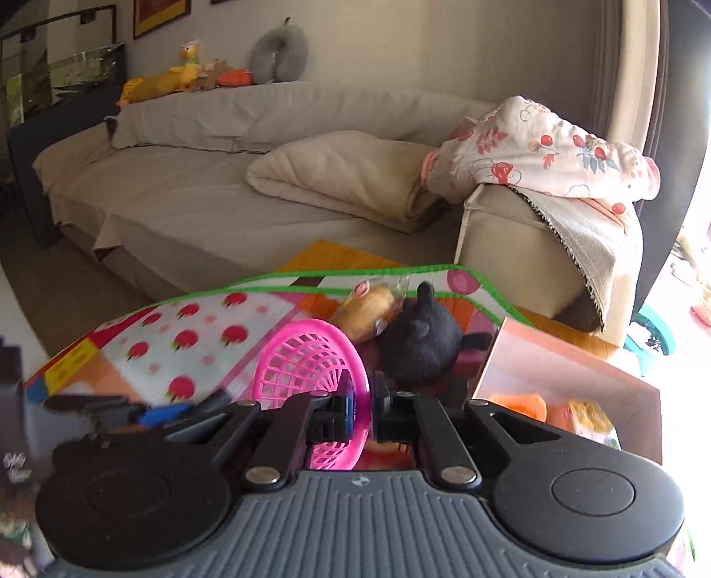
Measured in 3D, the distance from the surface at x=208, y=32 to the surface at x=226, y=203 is 51.7 inches.
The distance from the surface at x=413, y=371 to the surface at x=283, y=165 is 24.4 inches.
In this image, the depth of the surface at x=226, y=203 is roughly 30.4 inches.
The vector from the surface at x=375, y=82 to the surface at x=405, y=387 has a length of 46.6 inches.
